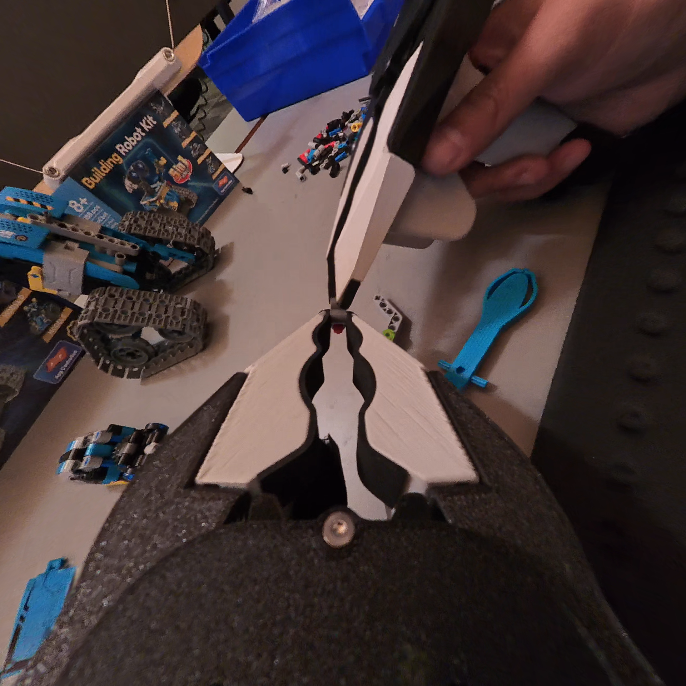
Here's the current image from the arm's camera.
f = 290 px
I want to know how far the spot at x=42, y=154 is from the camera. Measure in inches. 12.4 in
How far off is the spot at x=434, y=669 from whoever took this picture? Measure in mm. 38 mm
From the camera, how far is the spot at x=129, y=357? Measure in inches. 11.4 in
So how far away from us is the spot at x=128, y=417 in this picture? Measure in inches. 11.1 in
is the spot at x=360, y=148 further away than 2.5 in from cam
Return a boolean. True
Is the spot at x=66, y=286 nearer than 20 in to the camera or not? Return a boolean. True
